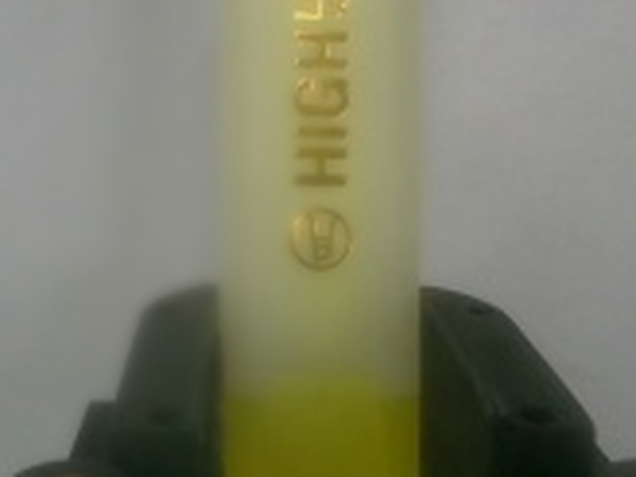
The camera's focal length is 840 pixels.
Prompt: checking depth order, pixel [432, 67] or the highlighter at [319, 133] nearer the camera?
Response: The highlighter at [319, 133] is the nearer one.

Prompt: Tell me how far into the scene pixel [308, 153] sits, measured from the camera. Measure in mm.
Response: Roughly 85 mm.

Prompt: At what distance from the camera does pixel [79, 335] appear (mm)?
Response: About 125 mm.

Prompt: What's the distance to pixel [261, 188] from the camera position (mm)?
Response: Estimated at 85 mm.

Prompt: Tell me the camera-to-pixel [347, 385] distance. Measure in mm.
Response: Close to 89 mm.

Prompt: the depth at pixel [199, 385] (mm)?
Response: I'd say 78 mm.

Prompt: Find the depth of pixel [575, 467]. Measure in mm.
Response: Somewhere near 75 mm.

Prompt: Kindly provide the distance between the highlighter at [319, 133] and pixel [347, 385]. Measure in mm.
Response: The distance is about 26 mm.

